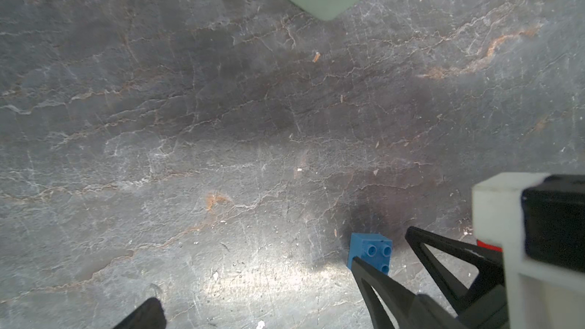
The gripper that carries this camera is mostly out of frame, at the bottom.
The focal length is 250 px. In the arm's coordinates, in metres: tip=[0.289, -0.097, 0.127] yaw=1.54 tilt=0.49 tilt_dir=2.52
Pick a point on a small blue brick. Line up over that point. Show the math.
Small blue brick: pixel (372, 247)
Going straight down, the gripper lands at: (244, 229)
Gap right in the picture ≈ 0.110 m
Gap up in the picture ≈ -0.019 m
Picture right, in the arm's axes = (cos(yaw), sin(yaw)) = (cos(1.54), sin(1.54)) = (0.031, 1.000)
Picture up, in the arm's axes = (-sin(yaw), cos(yaw)) = (-1.000, 0.031)
Move = gap right × picture right + gap up × picture up = 0.110 × (0.031, 1.000) + (-0.019) × (-1.000, 0.031) = (0.022, 0.109) m
Goal = tip + move = (0.289, -0.097) + (0.022, 0.109) = (0.311, 0.012) m
Distance to move = √(0.022² + 0.109²) = 0.111 m
Lined up before the move (within 0.02 m)? 0.111 ≥ 0.02, so no
